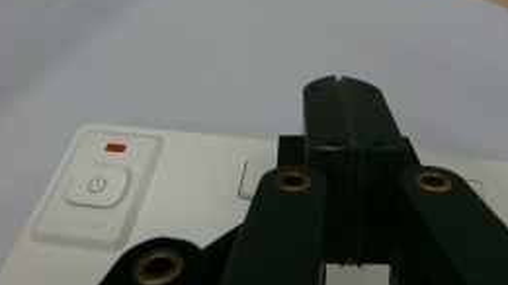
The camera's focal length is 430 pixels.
**Would a 30 millimetres gap between the fingers be too small for the power button? Write 1 for yes and 0 for no.**
0

**Is it left or right that the power button needs to move in order to be horizontally centred in the image?**
right

